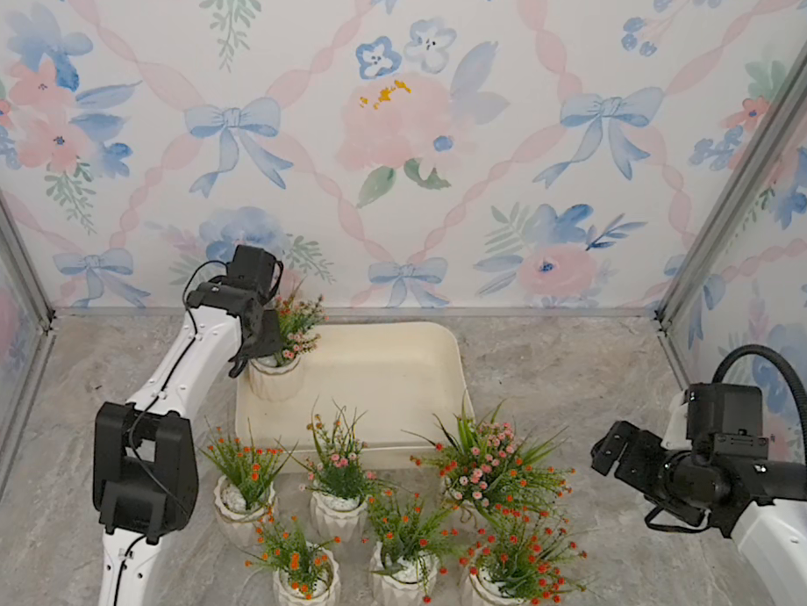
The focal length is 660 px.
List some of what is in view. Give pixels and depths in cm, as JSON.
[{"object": "red gypsophila pot", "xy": [521, 558], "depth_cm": 77.5}, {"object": "large pink gypsophila pot", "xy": [484, 466], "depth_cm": 85.1}, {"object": "pink gypsophila pot", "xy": [337, 478], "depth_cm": 88.4}]
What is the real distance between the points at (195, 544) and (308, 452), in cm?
21.9
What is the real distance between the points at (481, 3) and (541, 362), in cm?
58.6
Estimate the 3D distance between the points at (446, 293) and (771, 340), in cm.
52.1
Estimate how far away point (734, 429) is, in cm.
62.8
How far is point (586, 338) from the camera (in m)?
1.206
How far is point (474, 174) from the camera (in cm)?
105.6
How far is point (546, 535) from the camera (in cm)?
78.8
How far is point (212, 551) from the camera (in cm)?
93.8
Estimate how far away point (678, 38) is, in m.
0.886
